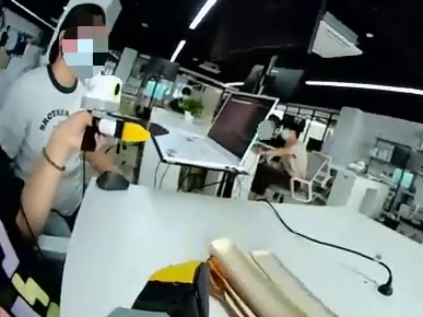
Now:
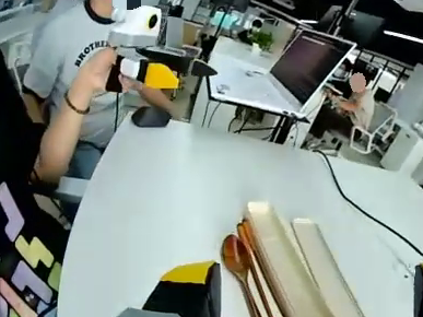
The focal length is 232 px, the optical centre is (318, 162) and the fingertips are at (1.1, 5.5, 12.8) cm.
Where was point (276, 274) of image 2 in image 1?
[248, 291]
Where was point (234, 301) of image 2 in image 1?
[217, 315]
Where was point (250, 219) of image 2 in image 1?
[217, 254]
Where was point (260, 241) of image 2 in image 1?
[230, 269]
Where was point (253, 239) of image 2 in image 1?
[223, 269]
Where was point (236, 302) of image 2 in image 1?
[219, 315]
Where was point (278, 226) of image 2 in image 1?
[242, 258]
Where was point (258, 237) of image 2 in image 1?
[227, 267]
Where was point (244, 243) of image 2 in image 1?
[216, 272]
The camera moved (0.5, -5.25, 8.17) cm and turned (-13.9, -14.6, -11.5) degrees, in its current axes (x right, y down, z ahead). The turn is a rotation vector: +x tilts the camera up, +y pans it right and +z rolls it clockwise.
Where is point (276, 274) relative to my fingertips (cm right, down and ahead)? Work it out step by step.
In image 1: (248, 291)
Lens distortion: too large to triangulate
Estimated depth: about 29.6 cm
Right of the camera: about -5.9 cm
Down from the camera: about 15.7 cm
Offset = (right, down, depth) - fingertips = (-5.9, 15.7, 29.6) - (1.1, 5.5, 12.8) = (-7.0, 10.2, 16.8) cm
Between the fingers? no
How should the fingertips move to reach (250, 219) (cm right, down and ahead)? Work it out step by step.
In image 1: (217, 254)
Lens distortion: too large to triangulate
Estimated depth: about 34.7 cm
Right of the camera: about -10.6 cm
Down from the camera: about 8.9 cm
Offset = (right, down, depth) - fingertips = (-10.6, 8.9, 34.7) - (1.1, 5.5, 12.8) = (-11.7, 3.4, 21.9) cm
Between the fingers? no
